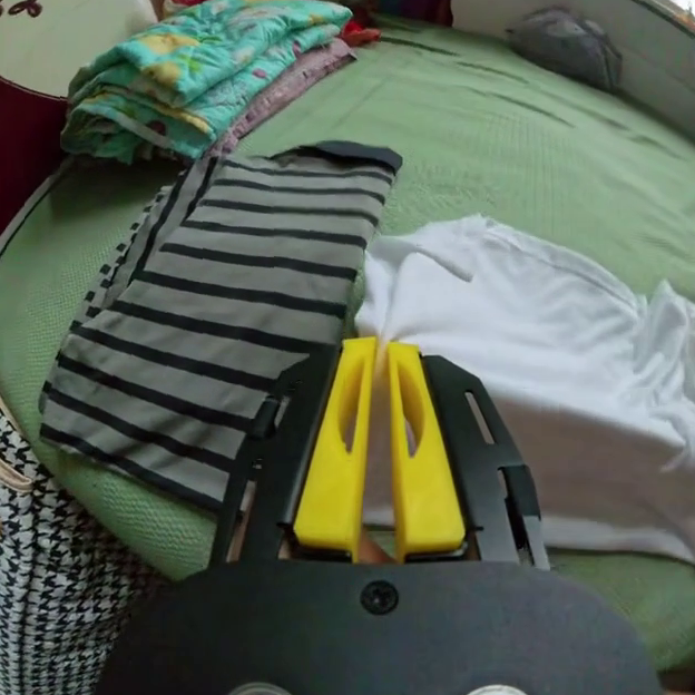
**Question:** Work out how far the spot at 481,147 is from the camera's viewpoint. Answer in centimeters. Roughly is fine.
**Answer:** 41 centimeters

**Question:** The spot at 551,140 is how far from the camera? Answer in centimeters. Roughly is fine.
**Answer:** 43 centimeters

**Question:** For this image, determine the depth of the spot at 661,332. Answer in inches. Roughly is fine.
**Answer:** 10 inches

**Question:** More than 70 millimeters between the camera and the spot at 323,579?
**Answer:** No

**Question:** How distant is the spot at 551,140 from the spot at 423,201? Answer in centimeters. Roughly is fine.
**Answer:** 37 centimeters

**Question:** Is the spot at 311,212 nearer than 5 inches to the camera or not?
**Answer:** No

